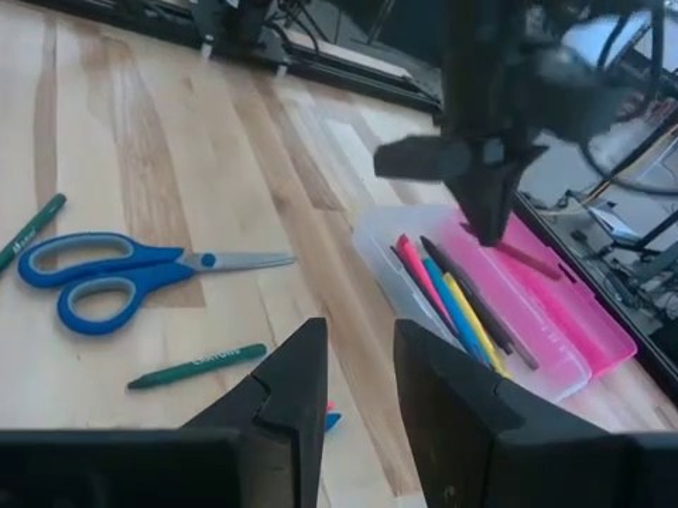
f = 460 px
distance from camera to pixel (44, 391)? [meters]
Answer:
0.225
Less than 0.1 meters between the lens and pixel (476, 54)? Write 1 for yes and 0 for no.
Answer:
0
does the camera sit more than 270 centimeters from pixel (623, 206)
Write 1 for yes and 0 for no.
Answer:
1
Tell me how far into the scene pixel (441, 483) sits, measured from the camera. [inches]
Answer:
3.1
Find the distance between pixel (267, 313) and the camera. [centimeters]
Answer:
33.1
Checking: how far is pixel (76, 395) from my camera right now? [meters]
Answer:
0.232
